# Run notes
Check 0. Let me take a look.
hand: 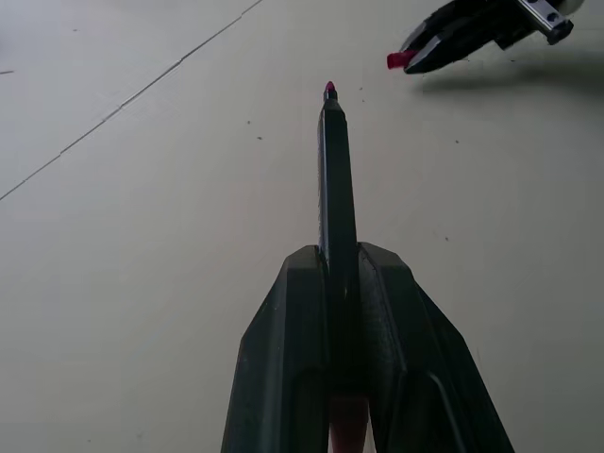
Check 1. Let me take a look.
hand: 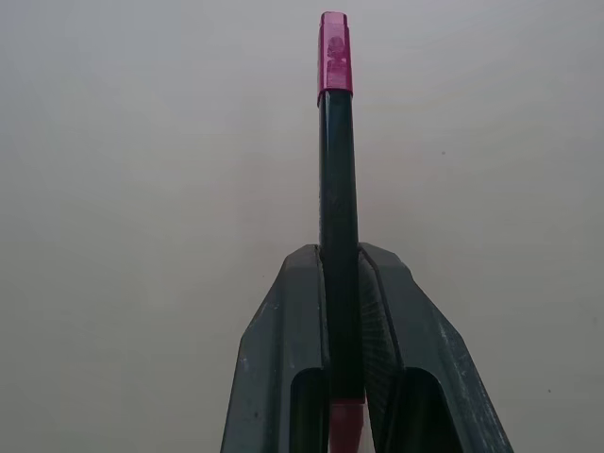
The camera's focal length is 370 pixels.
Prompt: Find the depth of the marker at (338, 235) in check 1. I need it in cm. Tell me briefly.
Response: Maybe 9.0cm.

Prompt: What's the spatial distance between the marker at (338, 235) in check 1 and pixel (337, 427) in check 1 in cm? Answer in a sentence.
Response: I'd say 4.3cm.

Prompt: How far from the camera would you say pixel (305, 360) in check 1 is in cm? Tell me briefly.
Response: Approximately 6.0cm.

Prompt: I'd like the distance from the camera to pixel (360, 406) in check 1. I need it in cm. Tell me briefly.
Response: Maybe 7.9cm.

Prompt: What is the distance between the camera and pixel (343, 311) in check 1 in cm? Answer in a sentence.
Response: It's about 8.5cm away.

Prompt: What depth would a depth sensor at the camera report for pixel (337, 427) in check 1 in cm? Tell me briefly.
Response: Around 8.1cm.

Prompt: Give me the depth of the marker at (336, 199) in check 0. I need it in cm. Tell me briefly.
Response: 9.4cm or so.

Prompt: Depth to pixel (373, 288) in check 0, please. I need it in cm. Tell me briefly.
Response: Close to 7.3cm.

